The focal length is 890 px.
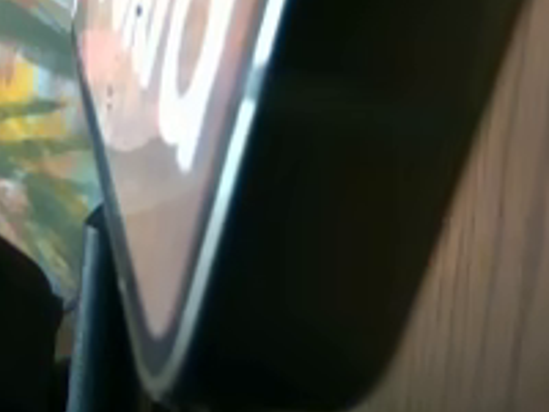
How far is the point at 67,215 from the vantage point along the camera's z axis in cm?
135.9

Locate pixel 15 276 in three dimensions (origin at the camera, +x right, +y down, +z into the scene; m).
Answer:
(-0.098, 0.027, 0.328)

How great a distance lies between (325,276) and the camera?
0.040 metres

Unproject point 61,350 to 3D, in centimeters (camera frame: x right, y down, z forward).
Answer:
(-8.0, 5.5, 33.0)

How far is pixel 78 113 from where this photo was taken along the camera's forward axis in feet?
3.759

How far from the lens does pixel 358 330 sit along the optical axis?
0.040m

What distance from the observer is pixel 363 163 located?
0.126 feet

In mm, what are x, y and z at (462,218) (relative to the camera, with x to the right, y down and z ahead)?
(70, 4, 369)

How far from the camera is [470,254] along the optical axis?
356 millimetres

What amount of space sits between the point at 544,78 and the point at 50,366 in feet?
0.720

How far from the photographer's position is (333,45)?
0.037 meters

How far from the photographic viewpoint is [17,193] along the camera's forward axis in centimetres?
133.9

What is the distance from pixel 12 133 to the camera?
1215 millimetres
